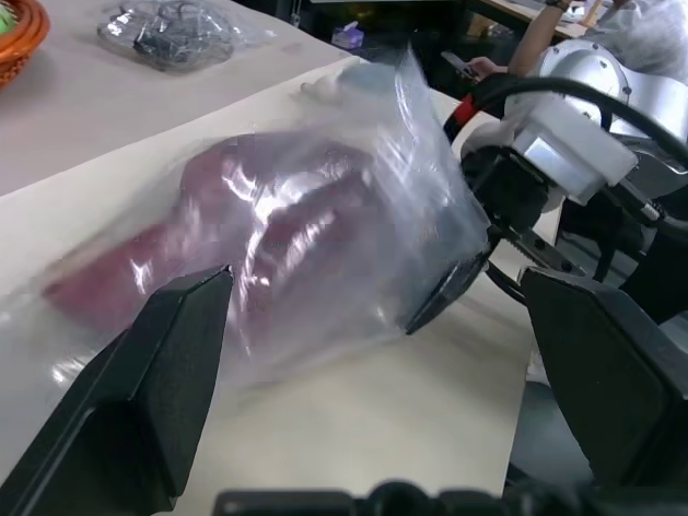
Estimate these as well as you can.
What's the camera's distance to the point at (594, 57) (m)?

0.239 meters.

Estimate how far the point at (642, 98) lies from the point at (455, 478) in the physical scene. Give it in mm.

239 millimeters.

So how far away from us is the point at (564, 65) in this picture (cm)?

23.7 centimeters.

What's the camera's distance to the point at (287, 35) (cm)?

70.6 centimeters.

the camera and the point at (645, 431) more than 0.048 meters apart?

Yes.

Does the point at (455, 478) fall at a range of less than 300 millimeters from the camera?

Yes.

